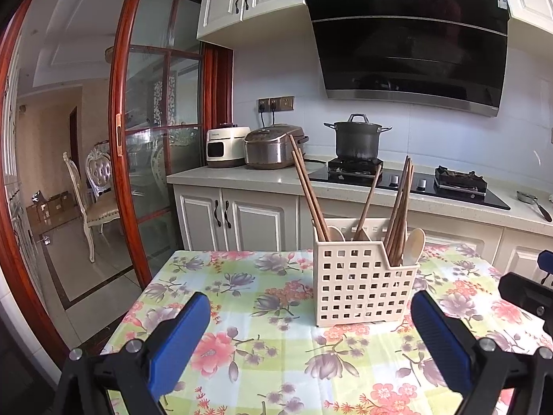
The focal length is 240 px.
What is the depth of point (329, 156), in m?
1.385
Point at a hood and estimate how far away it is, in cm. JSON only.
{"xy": [394, 39], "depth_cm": 80.4}
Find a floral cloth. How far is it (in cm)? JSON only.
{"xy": [271, 389], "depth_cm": 24.6}
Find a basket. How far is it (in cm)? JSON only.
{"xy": [356, 286], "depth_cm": 32.3}
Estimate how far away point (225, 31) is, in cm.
100.1
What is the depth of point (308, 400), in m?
0.234
